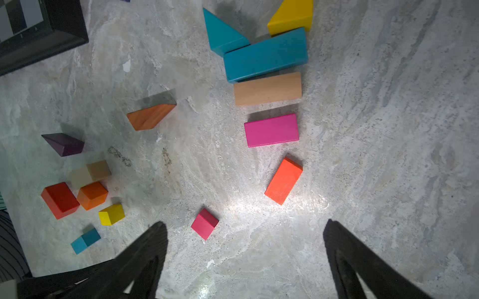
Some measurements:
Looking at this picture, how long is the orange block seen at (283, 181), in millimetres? It comes to about 51 millimetres.
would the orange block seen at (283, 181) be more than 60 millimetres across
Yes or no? No.
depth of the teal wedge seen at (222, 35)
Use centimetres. About 17.9 centimetres from the camera.
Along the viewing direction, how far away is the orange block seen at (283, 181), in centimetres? Around 20.1 centimetres.
